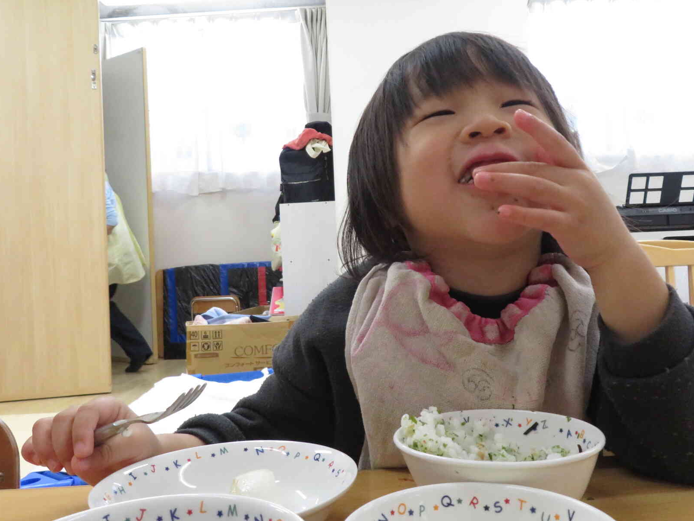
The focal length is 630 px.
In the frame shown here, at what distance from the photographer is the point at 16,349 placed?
10.9 feet

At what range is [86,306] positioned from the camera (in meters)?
3.39

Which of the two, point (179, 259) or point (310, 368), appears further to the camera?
point (179, 259)

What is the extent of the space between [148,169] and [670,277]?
3603 mm

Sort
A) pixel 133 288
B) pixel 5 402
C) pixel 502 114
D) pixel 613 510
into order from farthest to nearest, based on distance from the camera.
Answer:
pixel 133 288 → pixel 5 402 → pixel 502 114 → pixel 613 510

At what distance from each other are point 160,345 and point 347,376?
13.6 feet

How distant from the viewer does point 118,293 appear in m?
4.66

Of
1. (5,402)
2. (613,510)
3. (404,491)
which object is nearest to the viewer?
(404,491)

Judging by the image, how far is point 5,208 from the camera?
3.29m

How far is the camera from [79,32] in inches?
132

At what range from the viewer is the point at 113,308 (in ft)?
13.8

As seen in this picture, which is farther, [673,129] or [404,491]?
[673,129]

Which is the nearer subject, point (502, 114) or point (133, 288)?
point (502, 114)

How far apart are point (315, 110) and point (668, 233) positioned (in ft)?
8.45

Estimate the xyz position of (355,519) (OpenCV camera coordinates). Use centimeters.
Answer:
(0, 15, 36)

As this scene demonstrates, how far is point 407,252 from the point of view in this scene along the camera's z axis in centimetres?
81

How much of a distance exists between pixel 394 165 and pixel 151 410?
129cm

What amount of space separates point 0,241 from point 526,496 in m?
3.51

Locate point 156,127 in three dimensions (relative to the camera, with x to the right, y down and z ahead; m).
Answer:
(-1.47, -1.02, 4.76)

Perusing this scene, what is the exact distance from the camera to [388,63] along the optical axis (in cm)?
342

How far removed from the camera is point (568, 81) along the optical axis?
4.70 meters

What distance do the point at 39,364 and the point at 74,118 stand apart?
1337 mm

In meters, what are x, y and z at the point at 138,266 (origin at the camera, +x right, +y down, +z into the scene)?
(-1.40, 0.04, 4.18)
